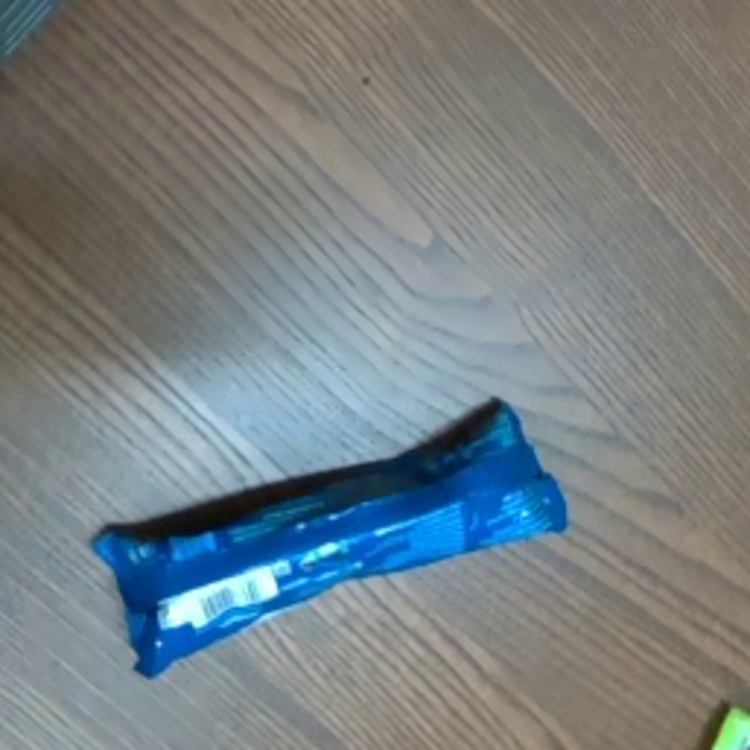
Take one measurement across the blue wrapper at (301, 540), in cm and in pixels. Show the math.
True size ≈ 18.2 cm
Edge pixels: (126, 604), (535, 457)
Size in the image = sqrt((535 - 126)^2 + (604 - 457)^2) = 435 px
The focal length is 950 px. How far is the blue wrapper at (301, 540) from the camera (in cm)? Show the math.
Depth = focal length * true size / size in the image = 950 * 18.2 / 435 = 39.7 cm
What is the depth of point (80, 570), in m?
0.394
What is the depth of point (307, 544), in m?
0.386
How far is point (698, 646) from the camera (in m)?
0.481
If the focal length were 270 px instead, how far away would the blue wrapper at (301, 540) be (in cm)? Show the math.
Depth = focal length * true size / size in the image = 270 * 18.2 / 435 = 11.3 cm
